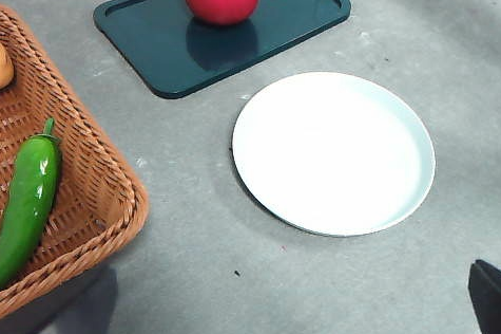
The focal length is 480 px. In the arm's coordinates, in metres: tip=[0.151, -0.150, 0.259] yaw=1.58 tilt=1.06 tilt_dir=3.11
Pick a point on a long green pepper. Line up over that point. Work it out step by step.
Long green pepper: at (18, 214)
Going straight down, the gripper lands: below the image
Error right in the image ≈ -0.190 m
Error up in the image ≈ 0.139 m
Image right, in the arm's axes = (cos(yaw), sin(yaw)) = (cos(1.58), sin(1.58)) = (-0.009, 1.000)
Image up, in the arm's axes = (-sin(yaw), cos(yaw)) = (-1.000, -0.009)
Move = error right · image right + error up · image up = -0.190 · (-0.009, 1.000) + 0.139 · (-1.000, -0.009) = (-0.137, -0.191) m
New position = tip + move = (0.151, -0.150) + (-0.137, -0.191) = (0.014, -0.341) m
Length of the move = √((-0.137)² + (-0.191)²) = 0.235 m
Lined up before the move (within 0.02 m)? 0.235 ≥ 0.02, so no
